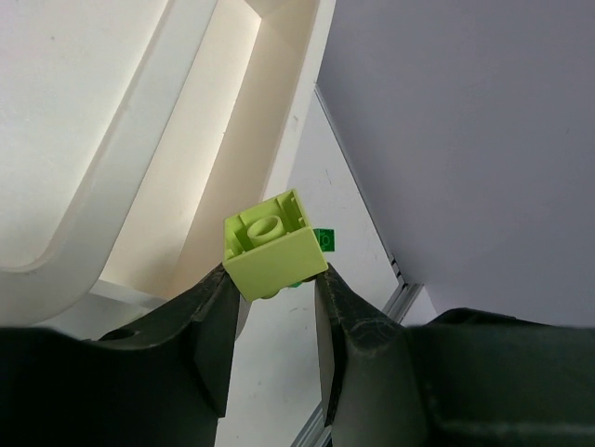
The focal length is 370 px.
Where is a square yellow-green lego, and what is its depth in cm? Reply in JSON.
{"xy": [274, 246], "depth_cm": 12.6}
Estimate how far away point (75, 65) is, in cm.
12.0
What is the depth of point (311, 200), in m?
0.544
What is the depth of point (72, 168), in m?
0.117
